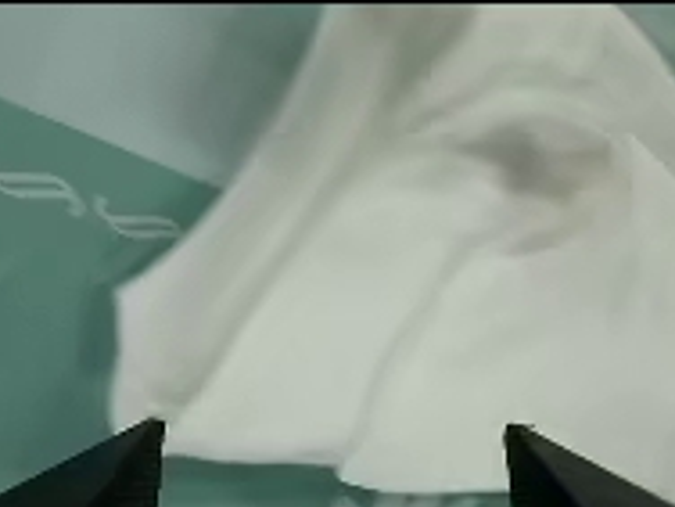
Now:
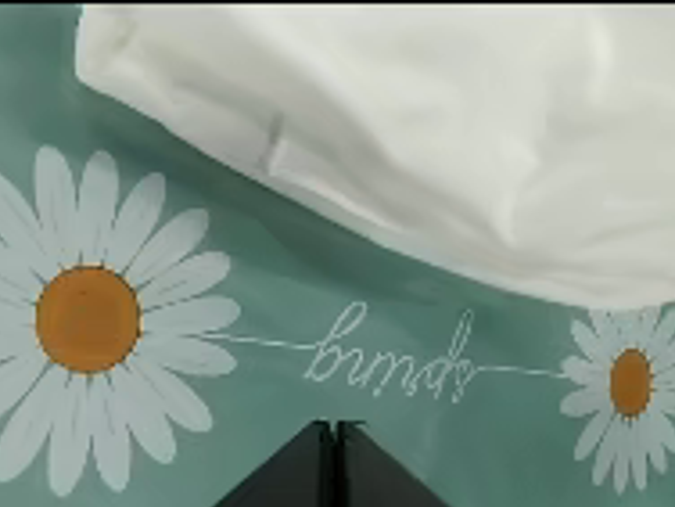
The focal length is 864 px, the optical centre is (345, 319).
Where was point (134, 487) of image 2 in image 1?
out of view
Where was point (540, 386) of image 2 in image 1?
out of view
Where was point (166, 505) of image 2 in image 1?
out of view
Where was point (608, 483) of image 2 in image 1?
out of view
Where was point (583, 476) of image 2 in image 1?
out of view
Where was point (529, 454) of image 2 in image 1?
out of view
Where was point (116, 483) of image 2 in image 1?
out of view
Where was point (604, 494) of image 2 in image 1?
out of view
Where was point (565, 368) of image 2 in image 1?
out of view
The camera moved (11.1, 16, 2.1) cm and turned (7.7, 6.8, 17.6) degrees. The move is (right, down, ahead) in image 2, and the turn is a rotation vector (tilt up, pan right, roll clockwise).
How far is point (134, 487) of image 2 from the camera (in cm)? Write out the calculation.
In image 1: out of view, so can't triangulate
Depth ≈ 31.6 cm
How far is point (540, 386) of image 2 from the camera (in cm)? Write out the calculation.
In image 1: out of view, so can't triangulate
Depth ≈ 44.5 cm
